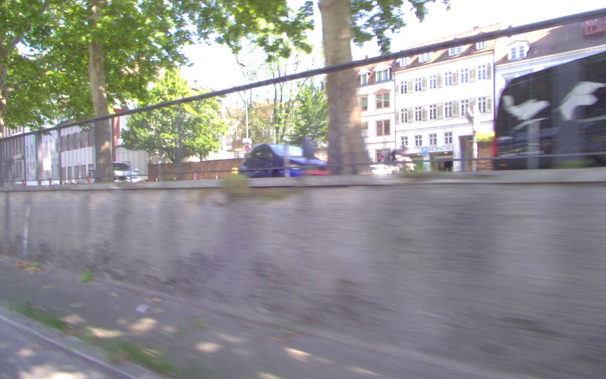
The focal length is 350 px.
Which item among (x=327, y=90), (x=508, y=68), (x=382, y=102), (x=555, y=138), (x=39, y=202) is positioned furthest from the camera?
(x=555, y=138)

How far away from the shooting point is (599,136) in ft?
7.61

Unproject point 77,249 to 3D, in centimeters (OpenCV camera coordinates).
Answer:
(-357, 92, 552)

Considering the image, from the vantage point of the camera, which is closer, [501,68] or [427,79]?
[501,68]

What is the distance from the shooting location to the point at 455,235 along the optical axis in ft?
8.66

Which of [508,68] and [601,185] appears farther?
[508,68]

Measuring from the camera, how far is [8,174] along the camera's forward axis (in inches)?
290

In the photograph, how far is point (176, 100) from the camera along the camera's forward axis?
4.45 meters

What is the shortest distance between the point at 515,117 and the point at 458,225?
7225mm

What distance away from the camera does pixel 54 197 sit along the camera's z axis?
19.6 ft

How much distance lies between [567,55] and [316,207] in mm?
2133

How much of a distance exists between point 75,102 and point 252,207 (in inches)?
983

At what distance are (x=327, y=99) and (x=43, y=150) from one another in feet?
19.5

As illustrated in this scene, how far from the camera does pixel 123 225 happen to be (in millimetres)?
4866

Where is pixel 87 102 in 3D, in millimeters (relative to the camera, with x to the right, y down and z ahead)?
(-13900, -5366, 22492)

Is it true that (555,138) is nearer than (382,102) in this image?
No

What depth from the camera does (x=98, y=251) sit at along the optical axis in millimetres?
5164

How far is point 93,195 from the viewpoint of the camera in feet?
17.4

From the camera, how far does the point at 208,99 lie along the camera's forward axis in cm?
412

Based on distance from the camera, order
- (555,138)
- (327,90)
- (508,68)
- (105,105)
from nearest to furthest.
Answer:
(508,68) < (327,90) < (555,138) < (105,105)

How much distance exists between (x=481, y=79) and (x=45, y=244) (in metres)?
6.99

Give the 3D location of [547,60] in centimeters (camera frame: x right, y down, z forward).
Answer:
(168, -85, 245)

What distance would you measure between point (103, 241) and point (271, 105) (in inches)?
133
